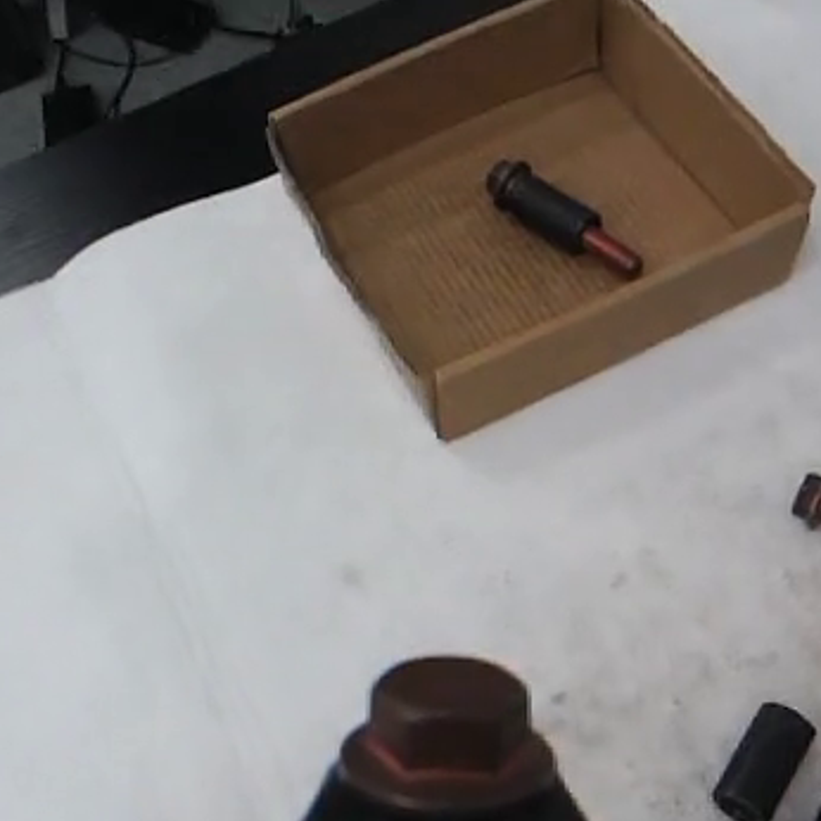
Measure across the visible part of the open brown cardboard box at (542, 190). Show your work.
Real size ~ 16.5 cm
Endpoints: (346, 284), (736, 99)
Size in pixels = sqrt((736 - 346)**2 + (284 - 99)**2) = 432 px
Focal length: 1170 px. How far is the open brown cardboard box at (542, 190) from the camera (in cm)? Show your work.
Distance = focal length * real size / size in pixels = 1170 * 16.5 / 432 = 44.7 cm
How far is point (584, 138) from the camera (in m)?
0.497
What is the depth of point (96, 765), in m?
0.380
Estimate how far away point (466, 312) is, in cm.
45.8
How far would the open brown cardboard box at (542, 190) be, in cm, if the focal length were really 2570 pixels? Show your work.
Distance = focal length * real size / size in pixels = 2570 * 16.5 / 432 = 98.2 cm
